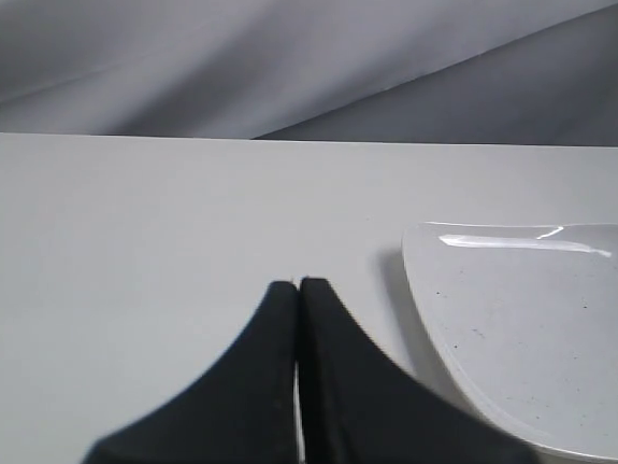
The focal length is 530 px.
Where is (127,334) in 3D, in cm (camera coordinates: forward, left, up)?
(37.5, 12.7, -7.1)

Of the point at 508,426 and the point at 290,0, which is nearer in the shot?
the point at 508,426

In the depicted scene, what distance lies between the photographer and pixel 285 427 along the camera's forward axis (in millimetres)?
63

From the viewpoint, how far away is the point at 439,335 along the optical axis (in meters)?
0.37

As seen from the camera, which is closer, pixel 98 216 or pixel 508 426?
pixel 508 426

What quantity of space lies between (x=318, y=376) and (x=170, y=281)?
1.179ft

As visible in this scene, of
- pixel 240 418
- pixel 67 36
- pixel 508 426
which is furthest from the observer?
pixel 67 36

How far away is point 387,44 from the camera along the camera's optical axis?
29.65 inches

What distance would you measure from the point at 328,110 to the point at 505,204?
0.34 m

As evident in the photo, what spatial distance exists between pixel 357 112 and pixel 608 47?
386 millimetres

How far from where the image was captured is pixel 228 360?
0.08 m

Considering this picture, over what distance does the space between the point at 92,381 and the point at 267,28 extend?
53.5 centimetres

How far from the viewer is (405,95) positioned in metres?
0.81

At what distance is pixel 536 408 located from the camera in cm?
34.1

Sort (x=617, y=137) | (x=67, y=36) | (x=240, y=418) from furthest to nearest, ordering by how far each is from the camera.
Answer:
1. (x=617, y=137)
2. (x=67, y=36)
3. (x=240, y=418)

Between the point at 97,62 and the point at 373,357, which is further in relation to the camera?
the point at 97,62

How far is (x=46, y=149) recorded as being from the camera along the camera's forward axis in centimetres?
60.8

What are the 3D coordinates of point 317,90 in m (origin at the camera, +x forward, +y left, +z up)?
(0.777, -0.013, 0.210)

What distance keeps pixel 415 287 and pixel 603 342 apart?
13.4 cm

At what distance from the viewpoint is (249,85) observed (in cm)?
75.7

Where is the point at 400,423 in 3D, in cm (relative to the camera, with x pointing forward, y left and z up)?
(6.4, -1.1, -2.2)

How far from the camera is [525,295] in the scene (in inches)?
16.94

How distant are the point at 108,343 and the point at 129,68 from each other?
478 millimetres
